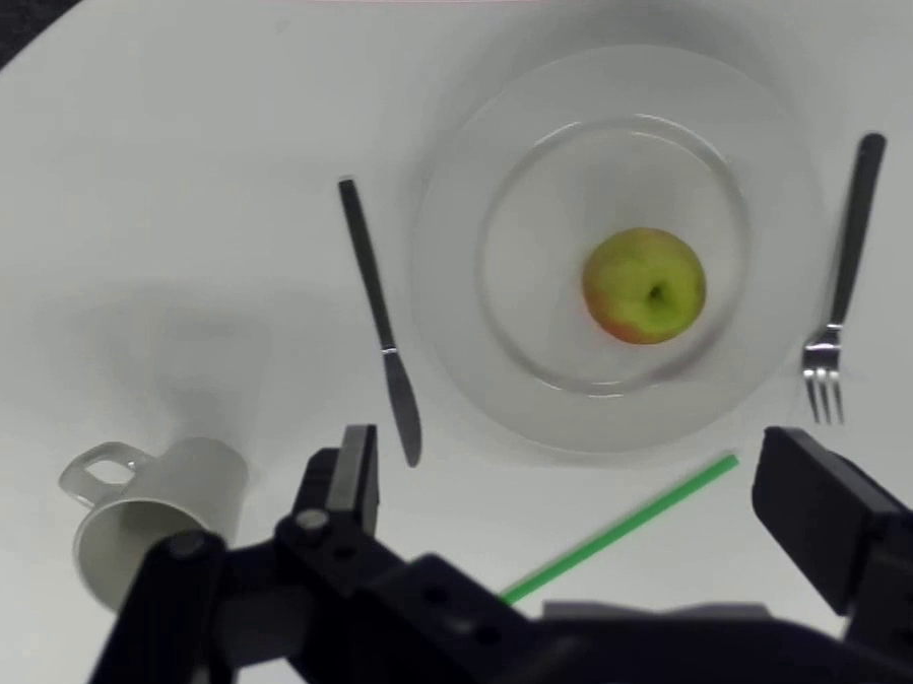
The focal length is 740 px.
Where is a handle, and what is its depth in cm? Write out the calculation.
Location: (871, 143)
Edges: (831, 326), (875, 133)
Size in the image = sqrt((875 - 831)^2 + (326 - 133)^2) = 198 px
Actual size ≈ 11.9 cm
Depth = focal length * actual size / size in the image = 740 * 11.9 / 198 = 44.5 cm
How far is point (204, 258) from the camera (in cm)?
46.2
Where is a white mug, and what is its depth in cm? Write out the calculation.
Location: (181, 493)
Edges: (73, 547), (233, 450)
Size in the image = sqrt((233 - 73)^2 + (547 - 450)^2) = 187 px
Actual size ≈ 11.2 cm
Depth = focal length * actual size / size in the image = 740 * 11.2 / 187 = 44.3 cm
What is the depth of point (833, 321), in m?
0.481
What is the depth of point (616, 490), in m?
0.522
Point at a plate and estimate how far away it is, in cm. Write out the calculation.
Location: (633, 138)
Edges: (454, 382), (785, 111)
Size in the image = sqrt((785 - 454)^2 + (382 - 111)^2) = 428 px
Actual size ≈ 25.2 cm
Depth = focal length * actual size / size in the image = 740 * 25.2 / 428 = 43.6 cm
